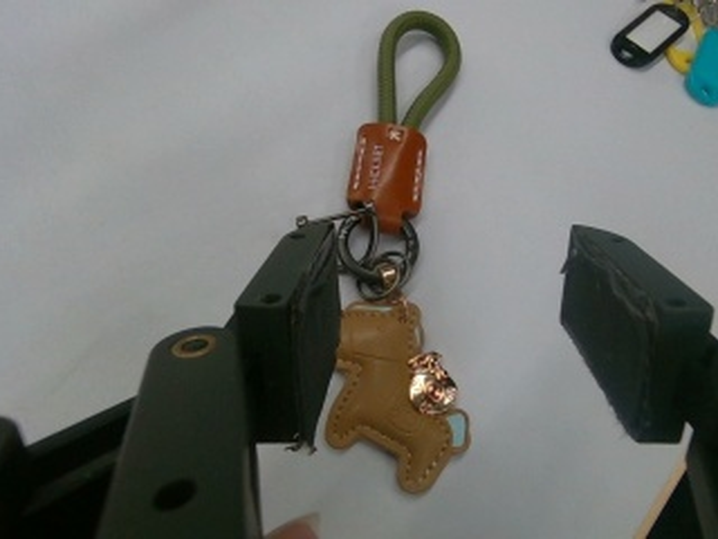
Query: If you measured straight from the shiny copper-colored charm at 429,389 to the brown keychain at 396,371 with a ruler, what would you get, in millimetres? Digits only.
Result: 12
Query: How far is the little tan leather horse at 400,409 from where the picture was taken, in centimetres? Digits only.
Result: 14.5
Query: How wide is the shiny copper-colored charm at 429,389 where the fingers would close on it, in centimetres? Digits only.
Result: 1.3
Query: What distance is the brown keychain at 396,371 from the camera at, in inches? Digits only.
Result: 5.9
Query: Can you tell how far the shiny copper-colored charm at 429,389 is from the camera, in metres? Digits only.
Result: 0.149
